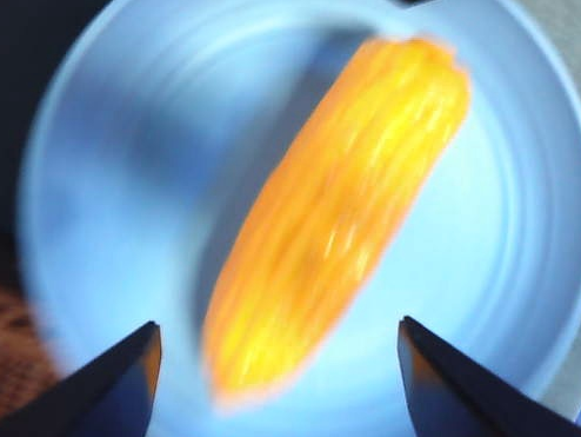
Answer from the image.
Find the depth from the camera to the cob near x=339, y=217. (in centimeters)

19.8

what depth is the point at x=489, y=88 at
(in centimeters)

26.2

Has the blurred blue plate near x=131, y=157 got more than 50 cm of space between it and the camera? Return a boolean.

False

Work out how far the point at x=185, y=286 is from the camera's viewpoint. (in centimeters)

23.4

